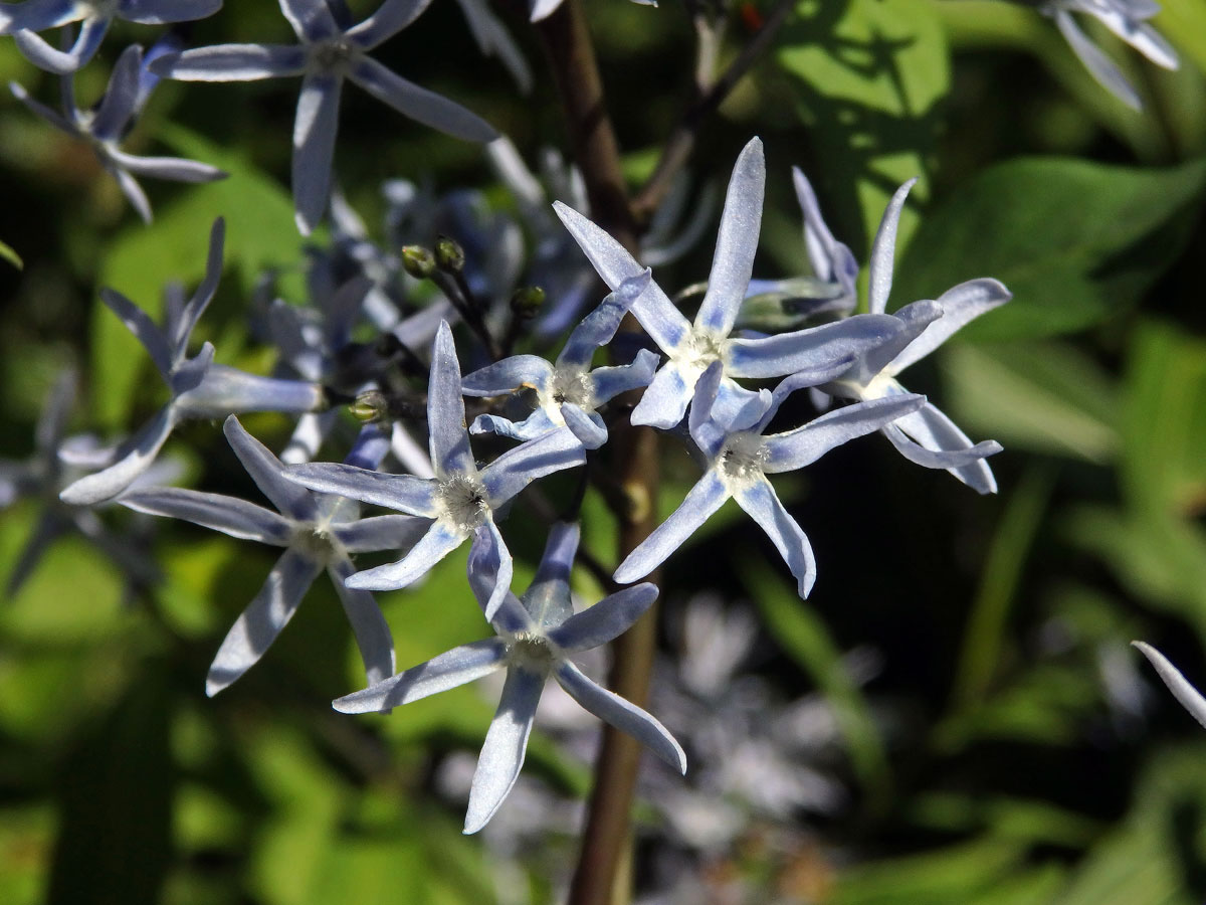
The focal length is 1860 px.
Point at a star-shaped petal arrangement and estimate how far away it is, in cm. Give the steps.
Pixel: (530, 668)
Edges: (344, 711), (655, 587)
Size in the image = √((655 - 344)² + (711 - 587)²) = 335 px
Physical size ≈ 1.8 cm
Depth = focal length · physical size / size in the image = 1860 · 1.8 / 335 = 10.0 cm
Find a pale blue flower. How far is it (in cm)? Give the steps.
Pixel: (720, 309)
Edges: (554, 205), (860, 352)
Size in the image = √((860 - 554)² + (352 - 205)²) = 339 px
Physical size ≈ 1.8 cm
Depth = focal length · physical size / size in the image = 1860 · 1.8 / 339 = 9.9 cm
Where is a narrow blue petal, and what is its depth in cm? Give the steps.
Pixel: (736, 243)
Edges: (714, 333), (758, 140)
Size in the image = √((758 - 714)² + (333 - 140)²) = 198 px
Physical size ≈ 1.1 cm
Depth = focal length · physical size / size in the image = 1860 · 1.1 / 198 = 10.3 cm
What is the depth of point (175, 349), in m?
0.108
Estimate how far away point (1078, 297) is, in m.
0.120
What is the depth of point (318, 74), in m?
0.107
